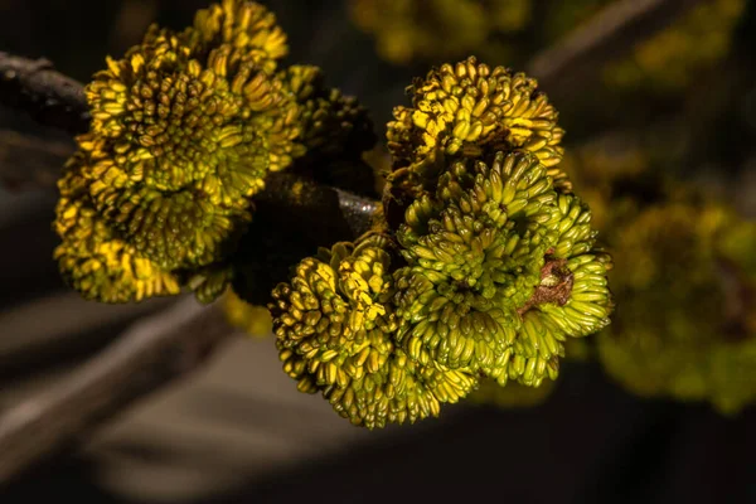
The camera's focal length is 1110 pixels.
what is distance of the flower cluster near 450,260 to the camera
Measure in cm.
about 7.8 cm

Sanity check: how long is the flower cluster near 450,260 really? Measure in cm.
about 2.7 cm

